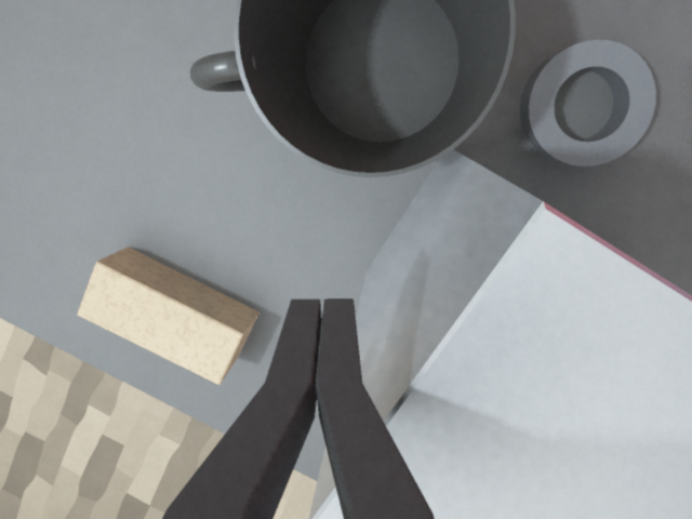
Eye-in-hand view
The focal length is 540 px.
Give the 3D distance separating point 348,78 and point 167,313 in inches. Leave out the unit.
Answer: 5.7
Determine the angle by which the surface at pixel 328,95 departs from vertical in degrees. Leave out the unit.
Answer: 90
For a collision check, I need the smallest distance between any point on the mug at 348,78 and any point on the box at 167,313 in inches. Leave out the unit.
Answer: 4.0
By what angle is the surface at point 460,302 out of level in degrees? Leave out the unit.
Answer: 90
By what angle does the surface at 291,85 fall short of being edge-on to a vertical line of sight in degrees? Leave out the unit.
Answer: 6
